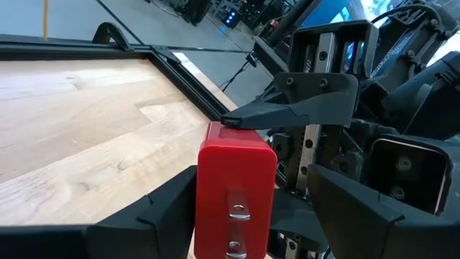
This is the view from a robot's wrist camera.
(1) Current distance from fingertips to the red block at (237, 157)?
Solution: around 3.2 centimeters
